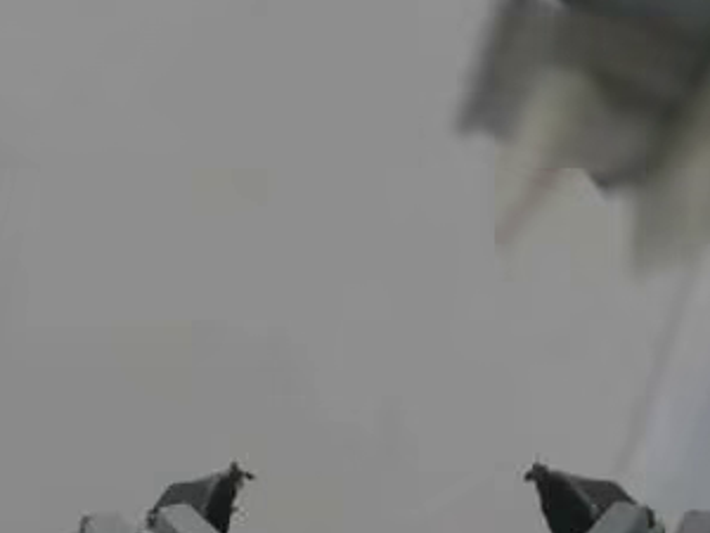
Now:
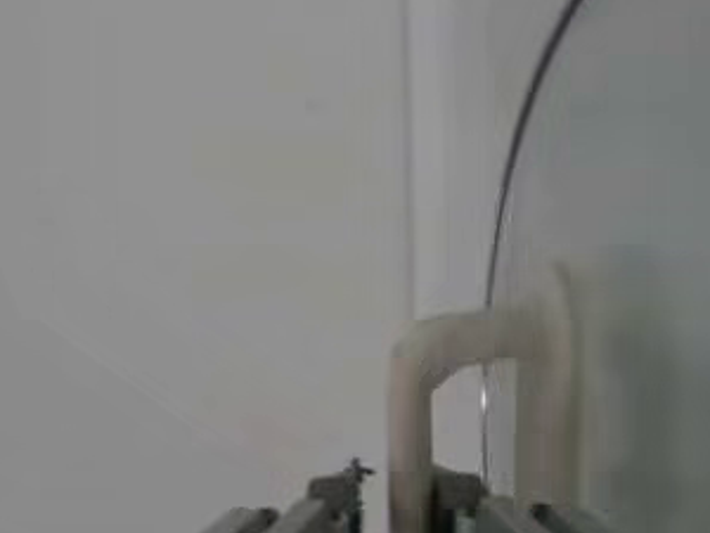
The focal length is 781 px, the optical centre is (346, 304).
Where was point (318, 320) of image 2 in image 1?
[508, 494]
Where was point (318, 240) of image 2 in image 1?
[532, 432]
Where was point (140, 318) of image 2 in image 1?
[373, 440]
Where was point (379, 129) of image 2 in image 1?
[613, 363]
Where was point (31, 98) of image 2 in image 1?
[360, 249]
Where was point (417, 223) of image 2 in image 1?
[621, 454]
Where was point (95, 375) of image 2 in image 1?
[323, 470]
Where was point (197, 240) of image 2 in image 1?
[439, 397]
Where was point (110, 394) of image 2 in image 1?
[327, 489]
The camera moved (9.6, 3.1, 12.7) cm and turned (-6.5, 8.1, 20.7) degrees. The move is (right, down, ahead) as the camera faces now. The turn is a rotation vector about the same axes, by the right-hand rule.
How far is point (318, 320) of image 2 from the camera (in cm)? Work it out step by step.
In image 1: (508, 494)
Lens distortion: small
Without the rotation = (508, 494) rotated by (6.5, -8.1, -20.7) degrees = (434, 354)
Parallax in x = 434 - 318 = 116 px
Pixels from centre = 434 - 346 = 88 px
Depth = (focal length · move right - pixels from centre · move ahead) / parallax = (781 · 9.6 - 88 · 12.7) / 116 = (7497.6 - 1117.6) / 116 = 6380 / 116 = 55.0 cm
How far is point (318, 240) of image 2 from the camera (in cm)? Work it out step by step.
In image 1: (532, 432)
Lens distortion: small
Without the rotation = (532, 432) rotated by (6.5, -8.1, -20.7) degrees = (436, 290)
Parallax in x = 436 - 318 = 118 px
Pixels from centre = 436 - 346 = 90 px
Depth = (focal length · move right - pixels from centre · move ahead) / parallax = (781 · 9.6 - 90 · 12.7) / 118 = (7497.6 - 1143) / 118 = 6354.6 / 118 = 53.9 cm
